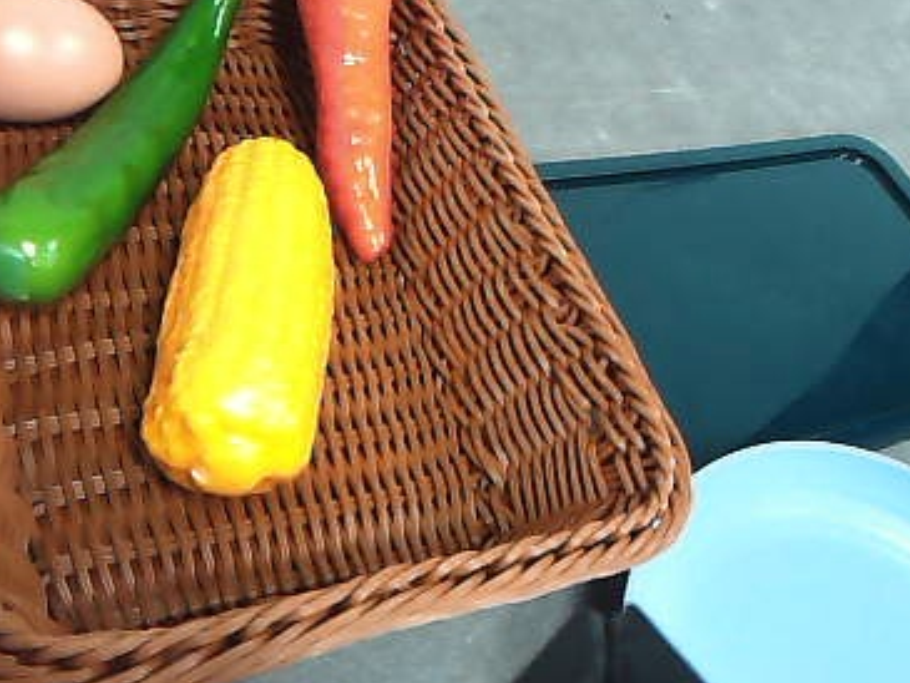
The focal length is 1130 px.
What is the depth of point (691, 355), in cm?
45.2
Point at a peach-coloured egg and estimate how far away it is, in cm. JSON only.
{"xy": [16, 48], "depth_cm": 35.0}
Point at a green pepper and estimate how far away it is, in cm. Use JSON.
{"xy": [103, 155], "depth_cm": 34.5}
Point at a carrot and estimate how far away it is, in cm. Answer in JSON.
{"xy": [350, 16], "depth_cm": 39.8}
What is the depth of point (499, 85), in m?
0.512
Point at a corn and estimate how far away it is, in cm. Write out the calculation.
Pixel: (243, 315)
Opposite edges: (166, 301), (333, 333)
Size in the image = sqrt((333 - 166)^2 + (333 - 301)^2) = 170 px
Real size ≈ 4.6 cm
Distance = focal length * real size / size in the image = 1130 * 4.6 / 170 = 30.6 cm
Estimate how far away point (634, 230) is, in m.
0.484
